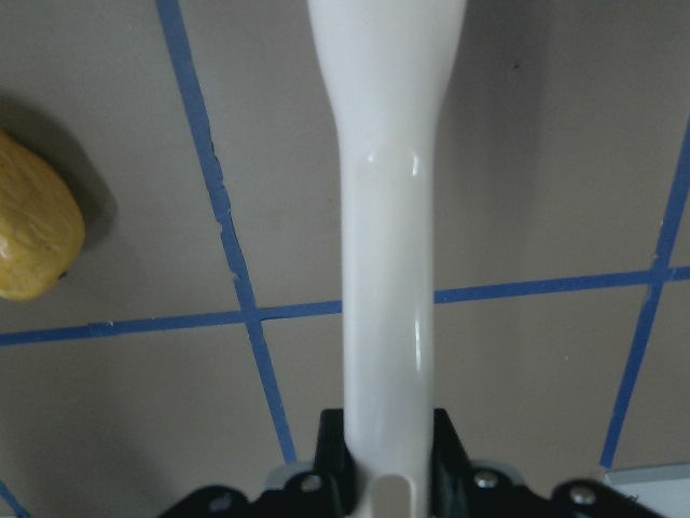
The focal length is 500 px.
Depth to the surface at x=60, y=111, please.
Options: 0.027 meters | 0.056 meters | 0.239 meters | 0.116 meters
0.239 meters
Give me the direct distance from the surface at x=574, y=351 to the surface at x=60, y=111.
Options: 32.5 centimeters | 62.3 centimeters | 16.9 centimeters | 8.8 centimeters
32.5 centimeters
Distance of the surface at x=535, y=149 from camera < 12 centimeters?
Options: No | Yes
No
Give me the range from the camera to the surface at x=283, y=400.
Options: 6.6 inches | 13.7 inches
13.7 inches
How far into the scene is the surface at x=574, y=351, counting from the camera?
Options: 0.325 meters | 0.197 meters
0.325 meters
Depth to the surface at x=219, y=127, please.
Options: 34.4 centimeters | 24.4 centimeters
24.4 centimeters
